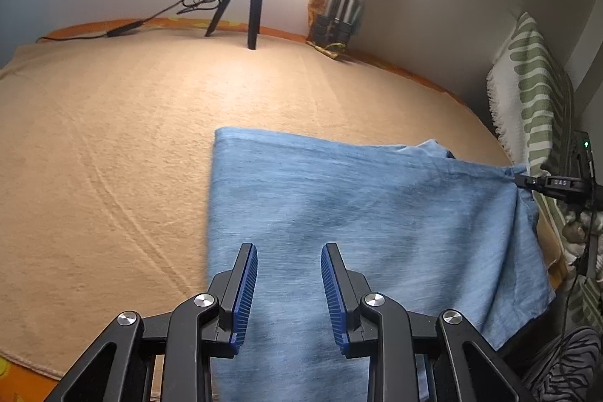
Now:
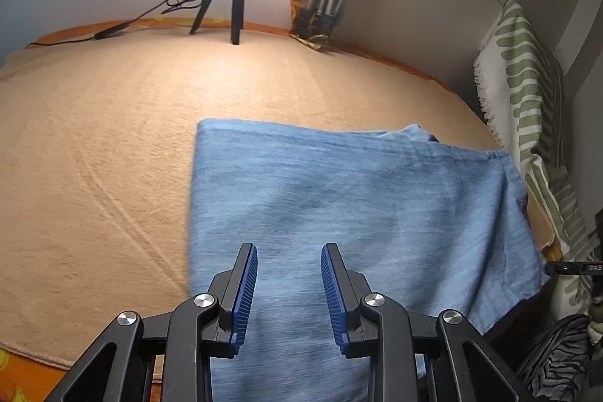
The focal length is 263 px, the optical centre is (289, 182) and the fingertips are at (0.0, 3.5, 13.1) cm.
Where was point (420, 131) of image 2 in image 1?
[438, 147]
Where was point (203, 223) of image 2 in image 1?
[223, 240]
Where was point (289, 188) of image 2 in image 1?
[313, 204]
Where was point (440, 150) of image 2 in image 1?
[457, 167]
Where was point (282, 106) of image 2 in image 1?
[300, 117]
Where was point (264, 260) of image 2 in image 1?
[287, 280]
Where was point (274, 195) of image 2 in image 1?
[298, 211]
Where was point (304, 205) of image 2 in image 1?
[327, 222]
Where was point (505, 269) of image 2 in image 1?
[515, 287]
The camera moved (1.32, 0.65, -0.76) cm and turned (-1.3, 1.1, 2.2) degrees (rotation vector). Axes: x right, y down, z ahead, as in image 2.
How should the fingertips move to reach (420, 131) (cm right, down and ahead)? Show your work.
Same point in image 1: (438, 147)
Lens distortion: too large to triangulate
Estimated depth ≈ 30.0 cm
Right of the camera ≈ 16.7 cm
Down from the camera ≈ -6.4 cm
Offset = (right, down, depth) - fingertips = (16.7, -6.4, 30.0) - (0.0, 3.5, 13.1) = (16.7, -9.9, 16.9) cm
Is that point where the fingertips would close? no
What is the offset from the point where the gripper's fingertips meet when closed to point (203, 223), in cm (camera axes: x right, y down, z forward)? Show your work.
Same point in image 1: (223, 240)
Lens distortion: too large to triangulate
Estimated depth ≈ 16.4 cm
Right of the camera ≈ -5.7 cm
Down from the camera ≈ 2.7 cm
Offset = (right, down, depth) - fingertips = (-5.7, 2.7, 16.4) - (0.0, 3.5, 13.1) = (-5.7, -0.8, 3.3) cm
Is that point where the fingertips would close? no
